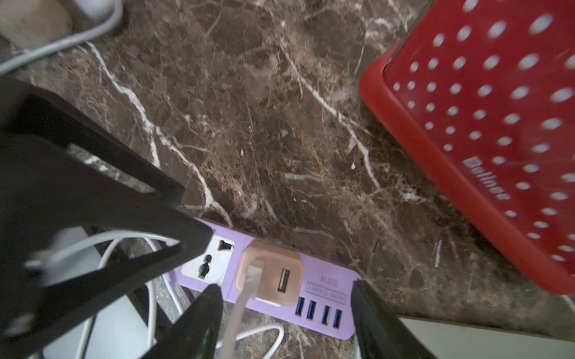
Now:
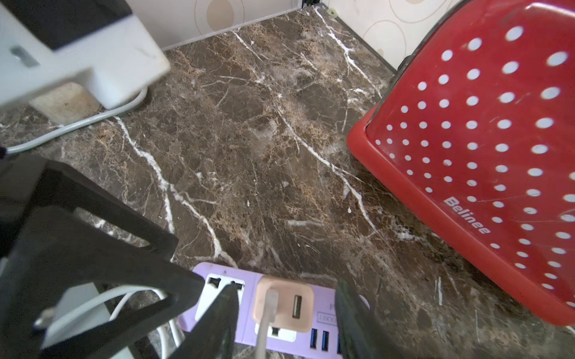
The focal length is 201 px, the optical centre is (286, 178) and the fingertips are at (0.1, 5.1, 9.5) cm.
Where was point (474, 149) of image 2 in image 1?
[520, 97]
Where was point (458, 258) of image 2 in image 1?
[464, 222]
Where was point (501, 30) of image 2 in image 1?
out of view
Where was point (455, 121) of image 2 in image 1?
[503, 60]
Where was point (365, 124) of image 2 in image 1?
[383, 64]
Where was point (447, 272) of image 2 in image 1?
[449, 236]
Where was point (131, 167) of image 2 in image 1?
[111, 105]
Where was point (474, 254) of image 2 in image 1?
[484, 221]
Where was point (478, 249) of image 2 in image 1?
[490, 215]
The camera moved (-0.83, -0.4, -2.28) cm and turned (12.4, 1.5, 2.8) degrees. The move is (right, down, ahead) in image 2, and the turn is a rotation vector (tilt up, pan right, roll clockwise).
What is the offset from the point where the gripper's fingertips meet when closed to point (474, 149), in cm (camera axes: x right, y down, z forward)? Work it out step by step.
Same point in image 1: (520, 97)
Lens distortion: small, but non-square pixels can throw off triangulation
Estimated depth ≈ 15.8 cm
Right of the camera ≈ 14.8 cm
Down from the camera ≈ -2.1 cm
Offset = (right, down, depth) - fingertips = (14.8, -2.1, 15.8) - (0.1, 5.1, 9.5) = (14.7, -7.2, 6.3) cm
Would the fingertips close on that exact spot? no
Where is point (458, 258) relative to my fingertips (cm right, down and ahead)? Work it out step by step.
Same point in image 1: (464, 222)
Lens distortion: small, but non-square pixels can throw off triangulation
Estimated depth ≈ 23.0 cm
Right of the camera ≈ 19.7 cm
Down from the camera ≈ 8.6 cm
Offset = (right, down, depth) - fingertips = (19.7, 8.6, 23.0) - (0.1, 5.1, 9.5) = (19.6, 3.5, 13.5) cm
Would the fingertips close on that exact spot? no
